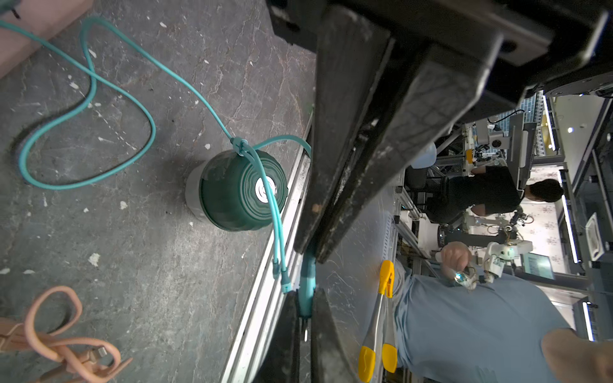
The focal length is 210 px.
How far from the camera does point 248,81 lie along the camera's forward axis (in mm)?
349

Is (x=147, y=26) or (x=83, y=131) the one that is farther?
(x=147, y=26)

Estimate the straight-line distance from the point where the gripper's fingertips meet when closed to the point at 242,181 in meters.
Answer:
0.134

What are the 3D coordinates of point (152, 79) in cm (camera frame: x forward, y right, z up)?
(24.9, -17.8, 11.3)

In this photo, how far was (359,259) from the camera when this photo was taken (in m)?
0.585

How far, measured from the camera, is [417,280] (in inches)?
33.15

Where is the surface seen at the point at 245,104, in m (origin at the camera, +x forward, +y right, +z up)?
(0.341, -0.096, 0.117)

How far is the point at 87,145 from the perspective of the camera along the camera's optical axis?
0.205 m

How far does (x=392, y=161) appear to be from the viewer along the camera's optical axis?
6.7cm

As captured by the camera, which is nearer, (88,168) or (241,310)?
(88,168)

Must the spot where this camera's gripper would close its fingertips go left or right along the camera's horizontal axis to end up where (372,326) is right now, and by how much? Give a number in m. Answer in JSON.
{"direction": "right", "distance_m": 0.186}

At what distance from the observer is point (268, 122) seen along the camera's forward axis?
37.6cm

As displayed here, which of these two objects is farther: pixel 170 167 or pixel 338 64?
pixel 170 167

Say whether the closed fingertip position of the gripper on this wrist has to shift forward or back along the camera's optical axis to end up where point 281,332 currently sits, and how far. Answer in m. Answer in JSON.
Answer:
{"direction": "back", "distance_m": 0.024}

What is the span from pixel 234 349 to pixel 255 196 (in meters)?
0.234

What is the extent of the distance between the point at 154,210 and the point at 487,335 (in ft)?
3.021

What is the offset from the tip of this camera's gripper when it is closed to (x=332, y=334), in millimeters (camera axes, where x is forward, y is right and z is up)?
(-25, 9, 4)

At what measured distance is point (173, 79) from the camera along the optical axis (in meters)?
0.265

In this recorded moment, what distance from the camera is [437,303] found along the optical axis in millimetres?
749

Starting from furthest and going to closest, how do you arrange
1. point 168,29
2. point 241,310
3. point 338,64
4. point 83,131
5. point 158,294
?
point 241,310, point 168,29, point 158,294, point 83,131, point 338,64

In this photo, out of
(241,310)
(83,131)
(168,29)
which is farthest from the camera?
(241,310)

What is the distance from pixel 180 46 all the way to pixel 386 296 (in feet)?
2.451

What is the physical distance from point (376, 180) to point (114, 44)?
304 millimetres

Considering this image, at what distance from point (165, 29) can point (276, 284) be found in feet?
1.231

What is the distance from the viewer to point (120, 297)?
0.218 metres

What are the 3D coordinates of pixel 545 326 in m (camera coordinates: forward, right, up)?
(0.619, 0.694, -0.391)
